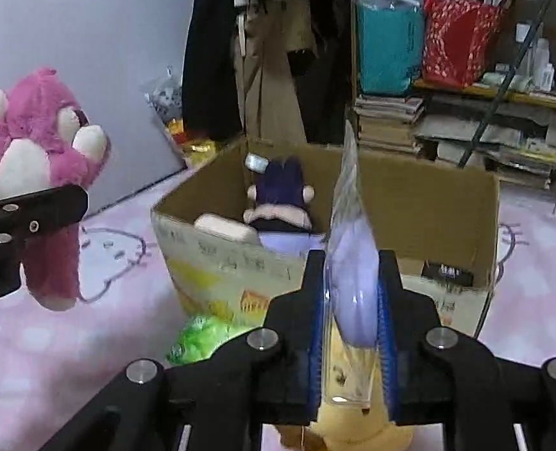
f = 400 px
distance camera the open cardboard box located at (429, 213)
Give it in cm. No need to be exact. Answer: Estimated at 33 centimeters.
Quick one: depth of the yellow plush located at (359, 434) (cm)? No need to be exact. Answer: Roughly 22 centimeters.
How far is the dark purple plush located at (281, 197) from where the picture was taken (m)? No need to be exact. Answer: Looks like 0.36 meters.
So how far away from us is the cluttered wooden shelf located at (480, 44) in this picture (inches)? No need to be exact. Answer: The cluttered wooden shelf located at (480, 44) sits about 34 inches away.
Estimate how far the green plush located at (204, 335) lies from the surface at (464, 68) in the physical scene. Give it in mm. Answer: 950 millimeters or so.
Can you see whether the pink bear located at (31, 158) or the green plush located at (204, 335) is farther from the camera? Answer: The green plush, I'd say.
